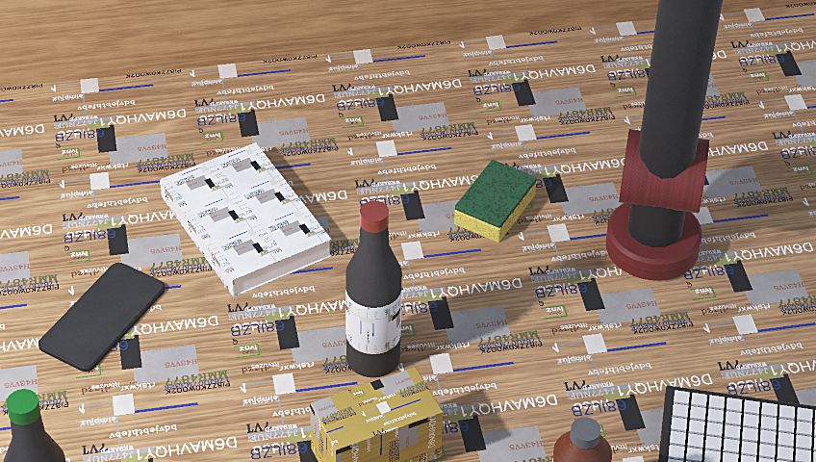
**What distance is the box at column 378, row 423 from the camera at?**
6.7 ft

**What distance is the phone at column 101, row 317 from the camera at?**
7.3 ft

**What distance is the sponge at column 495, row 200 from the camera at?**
7.6 ft

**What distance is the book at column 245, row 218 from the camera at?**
7.5 ft

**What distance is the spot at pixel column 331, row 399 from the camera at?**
6.7 ft

